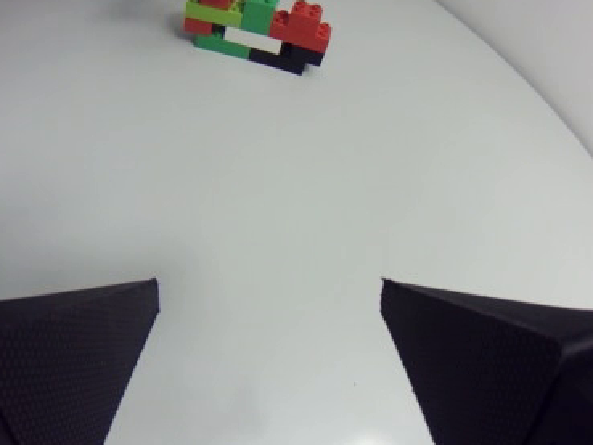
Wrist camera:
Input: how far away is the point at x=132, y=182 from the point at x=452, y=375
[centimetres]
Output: Approximately 26.8 cm.
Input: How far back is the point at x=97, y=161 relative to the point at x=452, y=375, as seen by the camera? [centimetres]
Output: Approximately 19.6 cm.
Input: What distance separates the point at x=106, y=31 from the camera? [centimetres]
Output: Approximately 35.3 cm.
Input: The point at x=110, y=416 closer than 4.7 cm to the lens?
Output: Nope.
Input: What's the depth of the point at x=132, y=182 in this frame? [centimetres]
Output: Approximately 27.3 cm.
